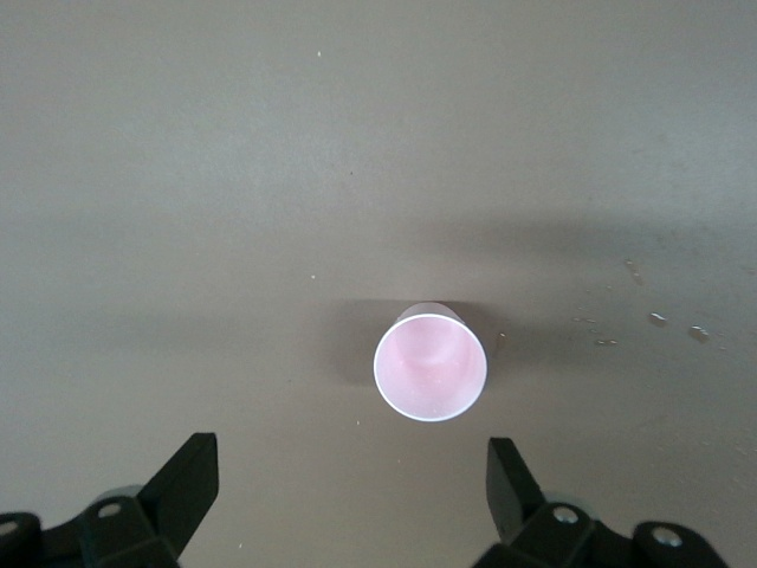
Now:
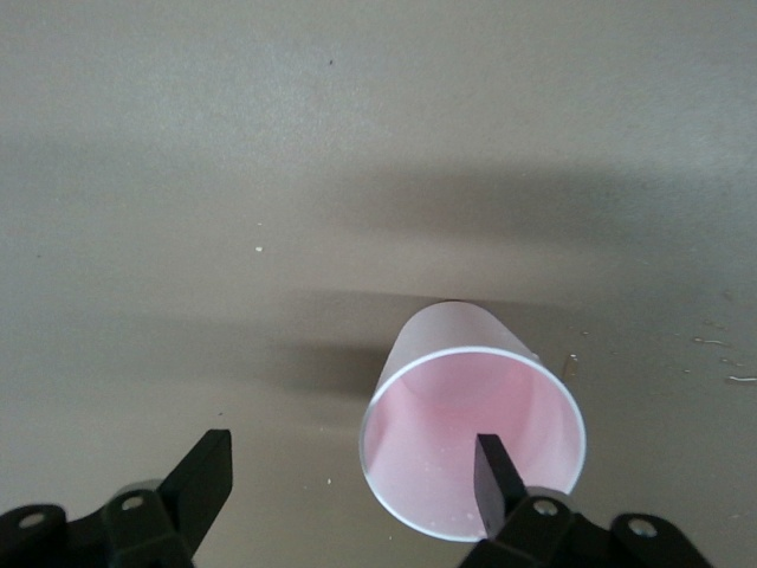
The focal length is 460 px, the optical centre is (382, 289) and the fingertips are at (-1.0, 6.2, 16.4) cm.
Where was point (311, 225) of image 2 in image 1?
[344, 261]
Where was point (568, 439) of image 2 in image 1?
[479, 367]
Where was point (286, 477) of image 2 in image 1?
[330, 421]
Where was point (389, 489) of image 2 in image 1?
[391, 395]
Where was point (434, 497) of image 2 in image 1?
[417, 405]
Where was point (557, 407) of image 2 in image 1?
[471, 350]
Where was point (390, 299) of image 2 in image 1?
[391, 303]
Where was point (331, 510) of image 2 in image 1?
[360, 443]
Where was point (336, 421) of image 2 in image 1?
[360, 381]
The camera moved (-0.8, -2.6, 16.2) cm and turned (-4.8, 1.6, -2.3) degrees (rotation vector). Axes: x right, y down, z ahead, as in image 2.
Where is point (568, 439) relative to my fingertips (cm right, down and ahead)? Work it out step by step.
In image 1: (479, 367)
Lens distortion: small
With the camera's turn undone = (479, 367) rotated by (4.8, -1.6, 2.3) degrees = (462, 331)
Disparity in y = 331 - 439 = -108 px
Pixels from centre = 331 - 289 = 42 px
Depth = (focal length · move down - pixels from centre · move ahead) / disparity = (460 · (-2.6) - 42 · 16.2) / (-108) = (-1196 - 680.4) / (-108) = -1876.4 / (-108) = 17.4 cm
Right of the camera = (x - centre x) · depth / focal length = (568 - 382) · 17.4 / 460 = 7.0 cm
Down from the camera = (y - centre y) · depth / focal length = (439 - 289) · 17.4 / 460 = 5.7 cm
From the fingertips = (right, down, depth) - fingertips = (7.0, 5.7, 17.4) - (-1.0, 6.2, 16.4) = (8.0, -0.5, 1.0) cm
Between the fingers? no
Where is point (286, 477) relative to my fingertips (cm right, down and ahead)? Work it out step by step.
In image 1: (330, 421)
Lens distortion: small
With the camera's turn undone = (330, 421) rotated by (4.8, -1.6, 2.3) degrees = (314, 378)
Disparity in y = 378 - 477 = -99 px
Pixels from centre = 378 - 289 = 89 px
Depth = (focal length · move down - pixels from centre · move ahead) / disparity = (460 · (-2.6) - 89 · 16.2) / (-99) = (-1196 - 1441.8) / (-99) = -2637.8 / (-99) = 26.6 cm
Right of the camera = (x - centre x) · depth / focal length = (286 - 382) · 26.6 / 460 = -5.6 cm
Down from the camera = (y - centre y) · depth / focal length = (477 - 289) · 26.6 / 460 = 10.9 cm
From the fingertips = (right, down, depth) - fingertips = (-5.6, 10.9, 26.6) - (-1.0, 6.2, 16.4) = (-4.6, 4.7, 10.2) cm
Between the fingers? no
